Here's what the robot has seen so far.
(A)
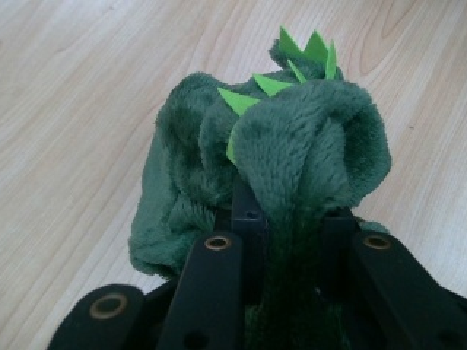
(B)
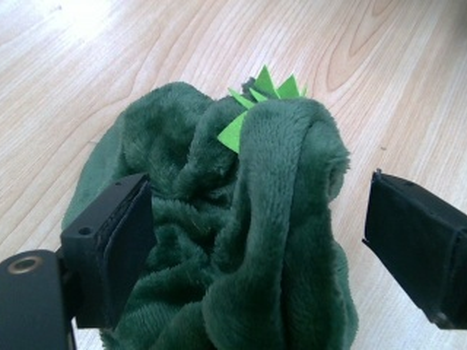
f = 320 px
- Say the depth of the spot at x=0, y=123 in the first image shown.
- 25.1 centimeters
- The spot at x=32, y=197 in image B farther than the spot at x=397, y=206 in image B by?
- 10.0 centimeters
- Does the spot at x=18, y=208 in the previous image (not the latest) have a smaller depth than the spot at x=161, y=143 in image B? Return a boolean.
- false
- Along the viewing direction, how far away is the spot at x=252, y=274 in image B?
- 7.8 centimeters
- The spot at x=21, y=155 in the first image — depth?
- 24.3 centimeters
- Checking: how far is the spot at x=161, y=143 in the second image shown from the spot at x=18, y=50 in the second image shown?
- 16.8 centimeters
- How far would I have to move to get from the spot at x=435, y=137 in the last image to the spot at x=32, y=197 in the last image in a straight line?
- 26.2 centimeters
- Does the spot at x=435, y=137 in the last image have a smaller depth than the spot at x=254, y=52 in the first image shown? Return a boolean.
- true
